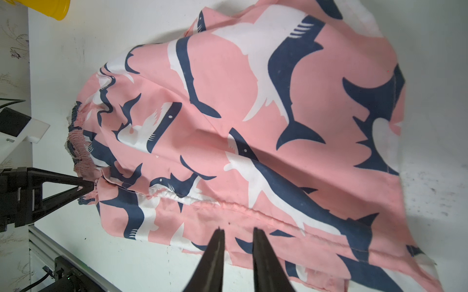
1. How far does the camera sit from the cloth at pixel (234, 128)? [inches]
6.7 inches, roughly.
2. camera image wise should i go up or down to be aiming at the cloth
Move the hand up.
